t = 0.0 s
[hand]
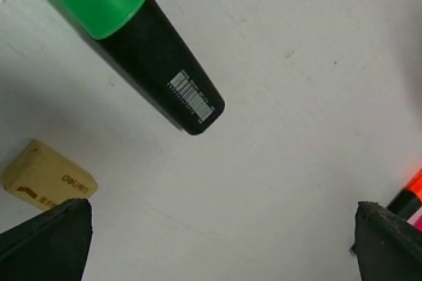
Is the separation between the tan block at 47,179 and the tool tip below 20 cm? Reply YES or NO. YES.
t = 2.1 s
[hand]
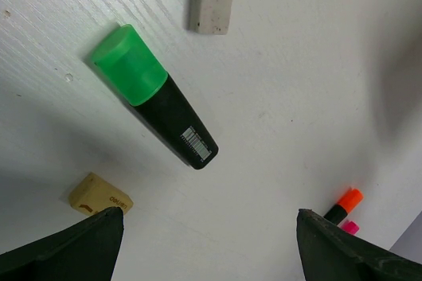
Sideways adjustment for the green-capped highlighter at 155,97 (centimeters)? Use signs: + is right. -3.0
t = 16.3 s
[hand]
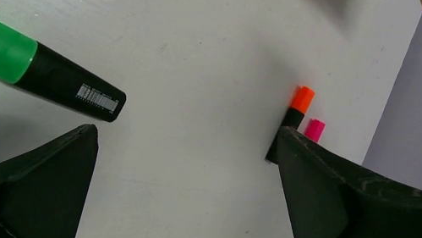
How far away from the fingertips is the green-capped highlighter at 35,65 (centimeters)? 9.5
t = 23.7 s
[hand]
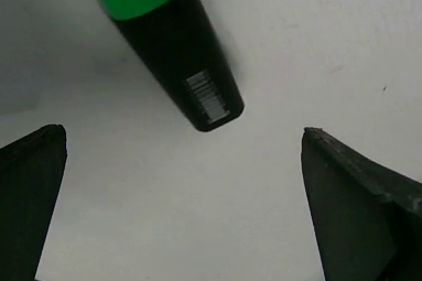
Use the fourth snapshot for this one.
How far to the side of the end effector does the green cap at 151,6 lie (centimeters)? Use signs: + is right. -0.8
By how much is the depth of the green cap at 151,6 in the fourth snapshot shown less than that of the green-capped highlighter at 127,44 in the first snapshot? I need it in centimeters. 5.1
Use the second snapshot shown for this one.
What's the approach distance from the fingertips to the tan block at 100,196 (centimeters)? 2.9
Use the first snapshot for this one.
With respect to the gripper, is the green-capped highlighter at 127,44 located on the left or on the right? left
